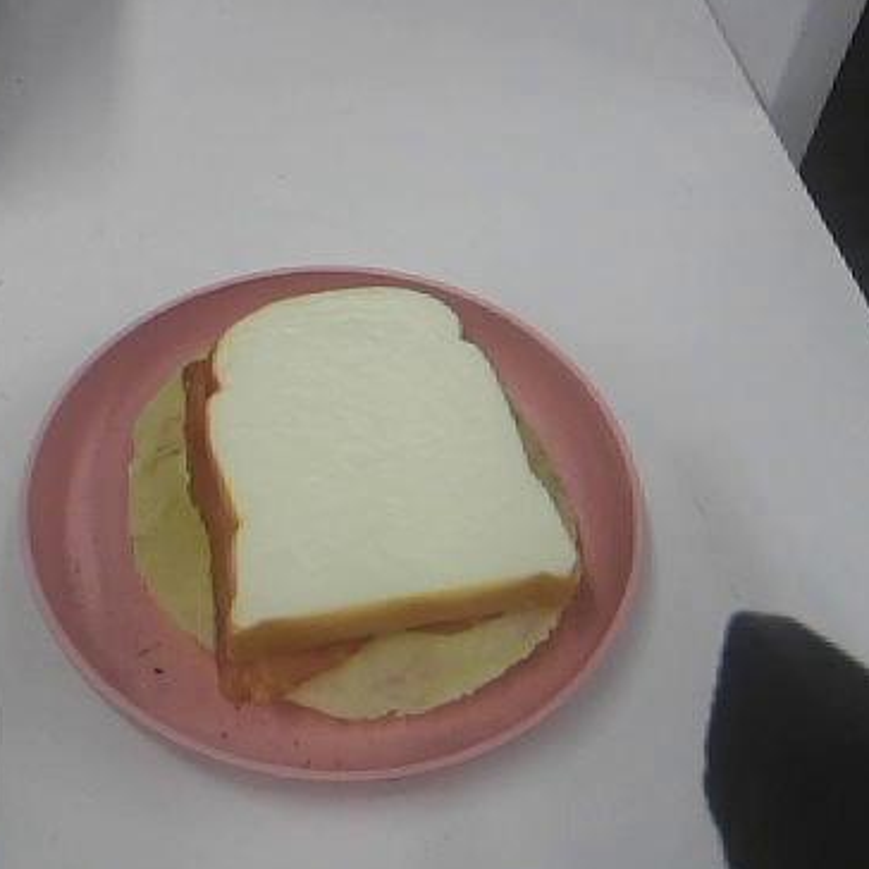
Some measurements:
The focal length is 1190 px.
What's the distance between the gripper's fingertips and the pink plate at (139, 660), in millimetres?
274 mm
